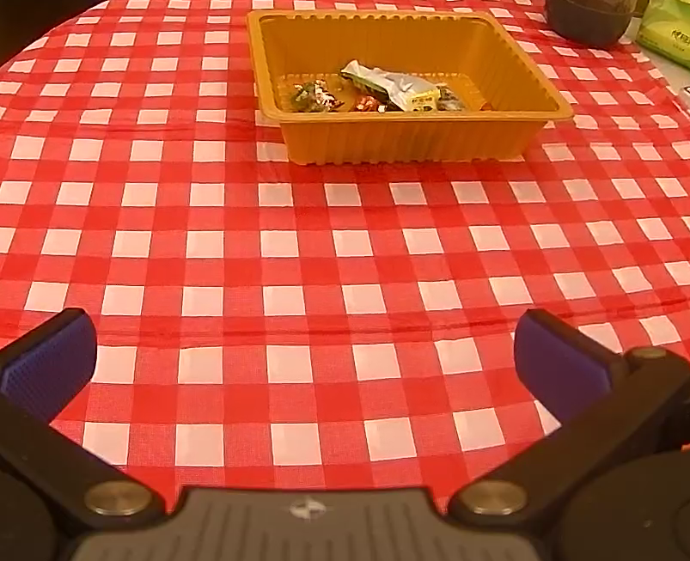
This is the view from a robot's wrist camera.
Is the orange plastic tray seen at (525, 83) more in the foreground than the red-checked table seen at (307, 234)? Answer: no
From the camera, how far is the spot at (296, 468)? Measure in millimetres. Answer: roughly 359 millimetres
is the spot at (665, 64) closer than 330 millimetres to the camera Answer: no
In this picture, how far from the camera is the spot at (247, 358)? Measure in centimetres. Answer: roughly 40.6 centimetres
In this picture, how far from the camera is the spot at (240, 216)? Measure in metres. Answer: roughly 0.496 metres
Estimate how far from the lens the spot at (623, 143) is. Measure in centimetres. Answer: roughly 62.1 centimetres
